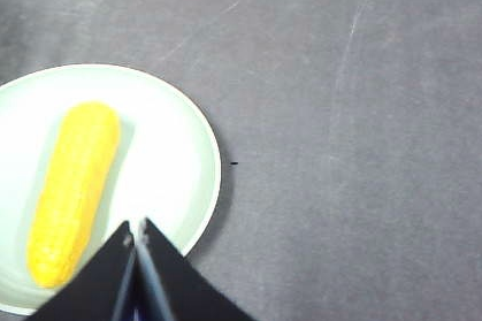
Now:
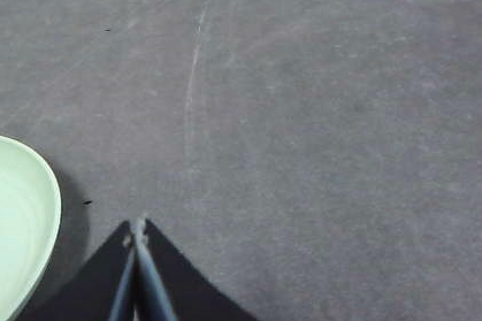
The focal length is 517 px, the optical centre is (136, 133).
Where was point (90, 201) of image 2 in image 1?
[236, 163]
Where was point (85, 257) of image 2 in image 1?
[229, 214]
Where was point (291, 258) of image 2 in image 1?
[406, 266]
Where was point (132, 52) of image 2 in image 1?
[290, 4]
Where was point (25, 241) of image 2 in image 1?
[182, 188]
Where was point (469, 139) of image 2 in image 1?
out of view
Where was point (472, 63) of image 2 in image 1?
out of view
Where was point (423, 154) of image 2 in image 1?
out of view
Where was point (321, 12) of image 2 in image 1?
out of view
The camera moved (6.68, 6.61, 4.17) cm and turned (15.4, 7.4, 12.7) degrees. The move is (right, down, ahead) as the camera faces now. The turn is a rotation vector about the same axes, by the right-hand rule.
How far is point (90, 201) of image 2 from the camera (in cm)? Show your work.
Match in image 1: (236, 163)
Lens distortion: small
Without the rotation = (236, 163) rotated by (-15.4, -7.4, -12.7) degrees = (191, 289)
Disparity in x = 191 − 90 = 101 px
Pixels from centre = 191 − 136 = 55 px
Depth = (focal length × move right − pixels from centre × move ahead) ÷ disparity = (517 × 6.68 − 55 × 4.17) ÷ 101 = (3453.56 − 229.35) ÷ 101 = 3224.21 ÷ 101 = 31.9 cm
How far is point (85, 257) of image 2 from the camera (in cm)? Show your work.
Match in image 1: (229, 214)
Lens distortion: small
Without the rotation = (229, 214) rotated by (-15.4, -7.4, -12.7) degrees = (198, 345)
Disparity in x = 198 − 85 = 113 px
Pixels from centre = 198 − 136 = 62 px
Depth = (focal length × move right − pixels from centre × move ahead) ÷ disparity = (517 × 6.68 − 62 × 4.17) ÷ 113 = (3453.56 − 258.54) ÷ 113 = 3195.02 ÷ 113 = 28.3 cm
